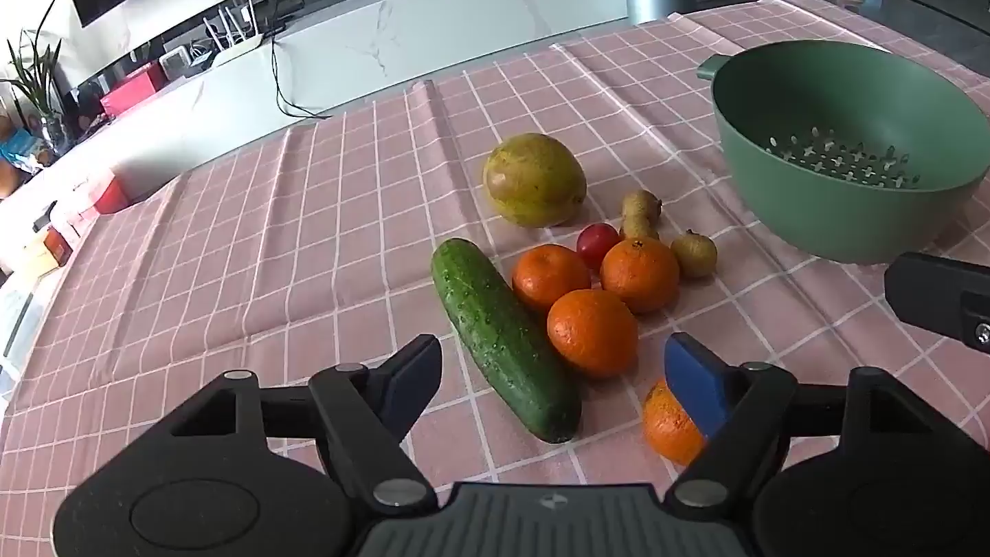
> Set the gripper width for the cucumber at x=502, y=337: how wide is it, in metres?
0.038 m.
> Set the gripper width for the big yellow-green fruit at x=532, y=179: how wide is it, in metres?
0.066 m.
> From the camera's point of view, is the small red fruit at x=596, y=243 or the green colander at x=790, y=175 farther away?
The small red fruit.
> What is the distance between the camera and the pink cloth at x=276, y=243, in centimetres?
39.2 cm.
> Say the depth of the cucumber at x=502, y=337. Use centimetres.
24.2 cm.
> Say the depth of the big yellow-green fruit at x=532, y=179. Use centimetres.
31.4 cm.
